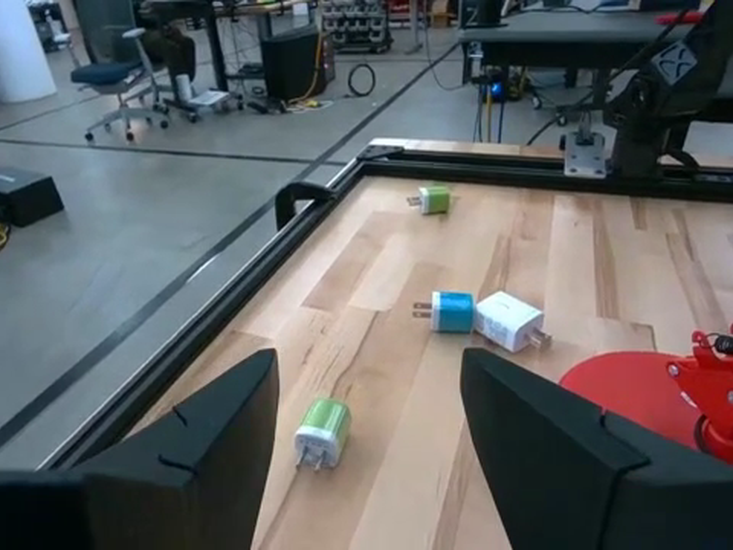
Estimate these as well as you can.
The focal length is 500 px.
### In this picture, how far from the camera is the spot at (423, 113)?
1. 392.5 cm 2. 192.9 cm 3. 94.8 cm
1

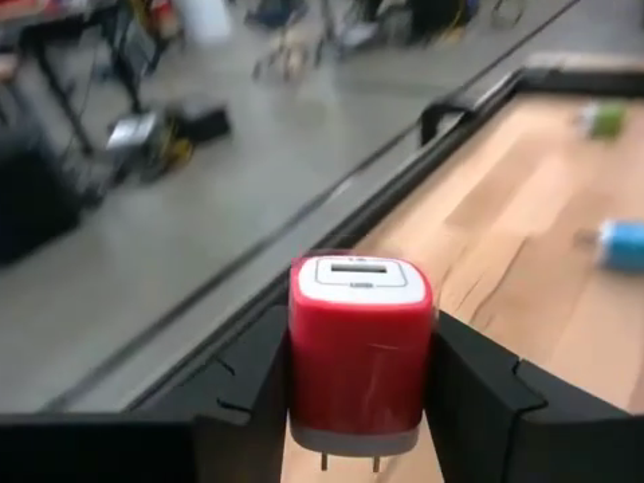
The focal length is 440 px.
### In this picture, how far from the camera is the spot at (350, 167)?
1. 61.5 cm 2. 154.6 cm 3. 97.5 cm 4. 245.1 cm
4

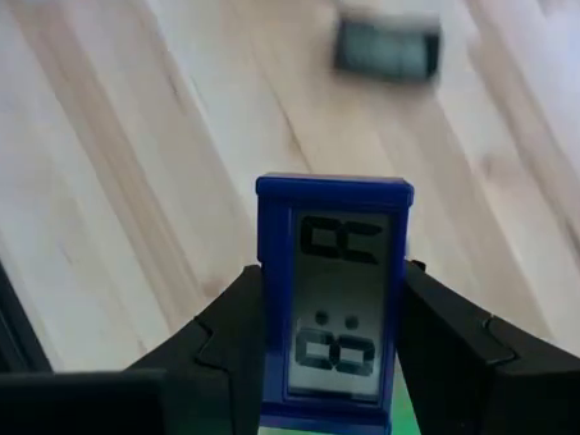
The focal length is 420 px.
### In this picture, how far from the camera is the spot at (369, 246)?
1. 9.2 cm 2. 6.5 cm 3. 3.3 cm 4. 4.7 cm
1

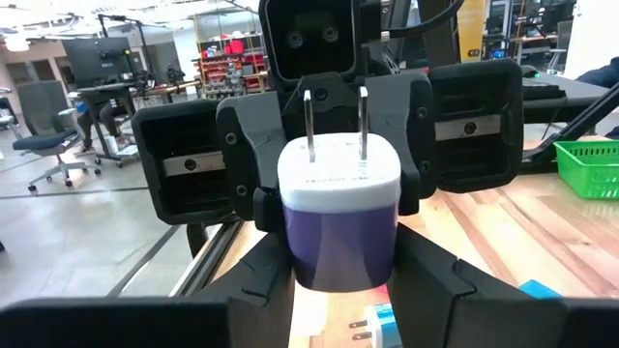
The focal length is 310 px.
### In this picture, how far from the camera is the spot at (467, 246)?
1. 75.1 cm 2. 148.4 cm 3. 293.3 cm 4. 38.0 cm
4

